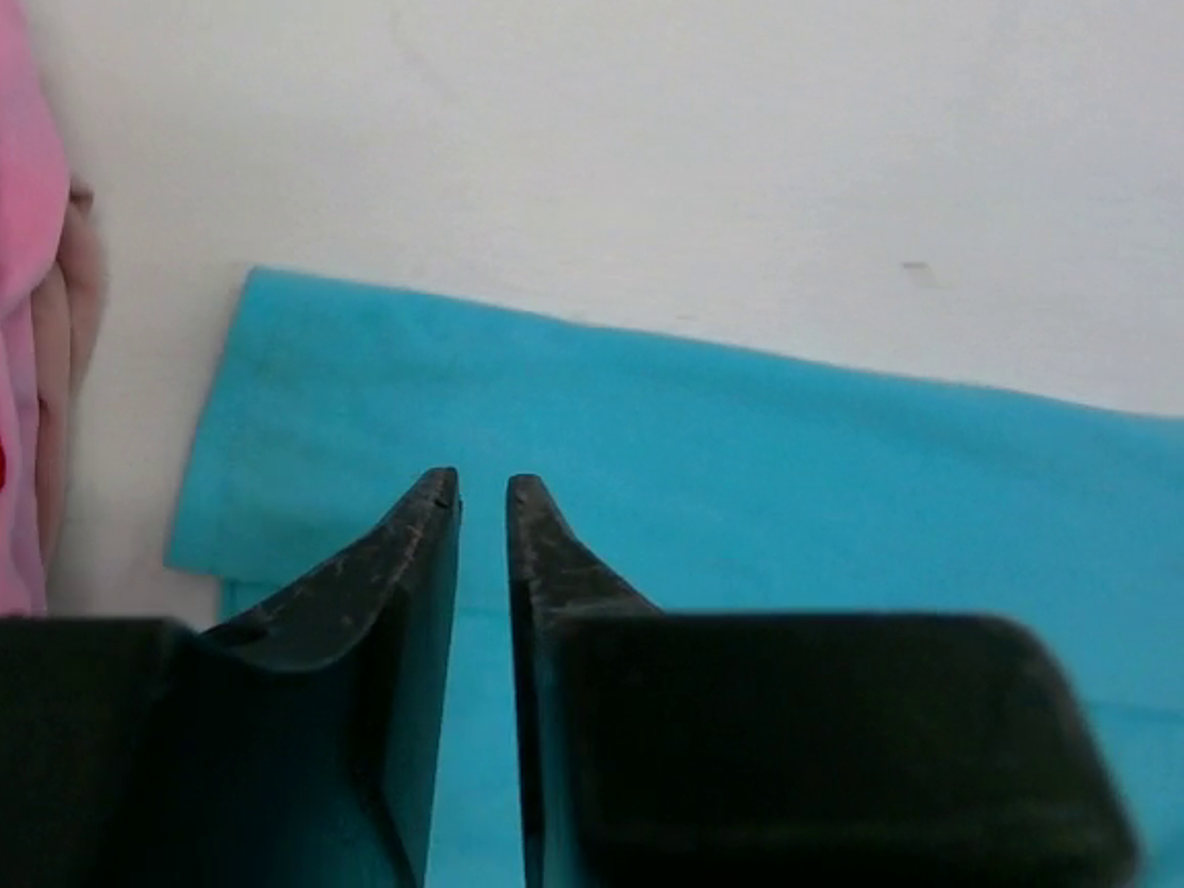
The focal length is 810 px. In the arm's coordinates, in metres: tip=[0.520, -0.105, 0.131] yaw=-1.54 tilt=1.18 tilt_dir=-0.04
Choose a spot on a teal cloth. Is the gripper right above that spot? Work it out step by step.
Teal cloth: pixel (742, 481)
Where the gripper would land: (438, 549)
Offset right in the image ≈ 0.097 m
Offset up in the image ≈ 0.023 m
Image right, in the arm's axes = (cos(yaw), sin(yaw)) = (cos(-1.54), sin(-1.54)) = (0.031, -1.000)
Image up, in the arm's axes = (-sin(yaw), cos(yaw)) = (1.000, 0.031)
Move = offset right × image right + offset up × image up = 0.097 × (0.031, -1.000) + 0.023 × (1.000, 0.031) = (0.026, -0.096) m
New position = tip + move = (0.520, -0.105) + (0.026, -0.096) = (0.546, -0.201) m
Distance to move = √(0.026² + (-0.096)²) = 0.099 m
Lined up (within 0.02 m)? 0.099 ≥ 0.02, so no
